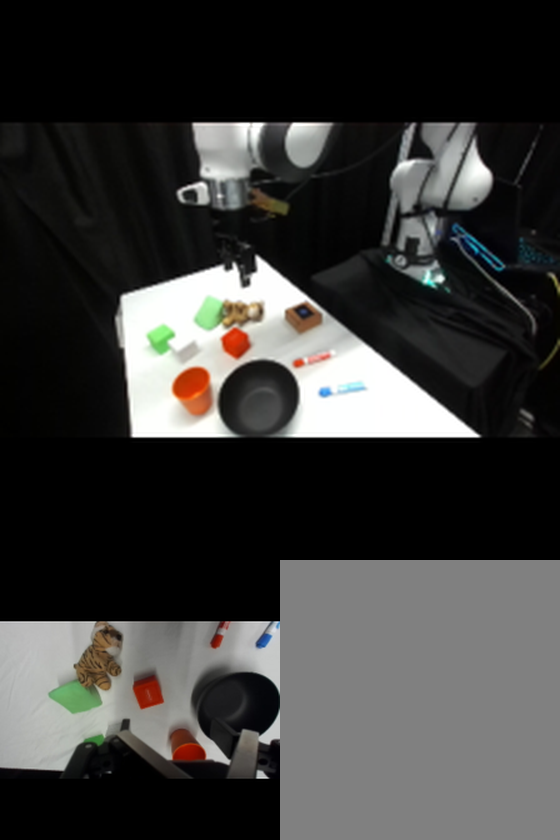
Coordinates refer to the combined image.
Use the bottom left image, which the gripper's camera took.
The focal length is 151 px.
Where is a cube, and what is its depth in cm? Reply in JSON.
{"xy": [148, 693], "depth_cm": 33.8}
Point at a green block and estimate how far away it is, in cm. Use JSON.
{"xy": [75, 696], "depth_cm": 34.7}
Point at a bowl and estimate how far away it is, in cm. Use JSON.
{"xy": [238, 706], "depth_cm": 39.1}
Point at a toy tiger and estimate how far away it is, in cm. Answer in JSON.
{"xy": [100, 658], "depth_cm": 30.5}
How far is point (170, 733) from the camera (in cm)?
42.7
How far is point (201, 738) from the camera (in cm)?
43.1
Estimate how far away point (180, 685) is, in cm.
38.1
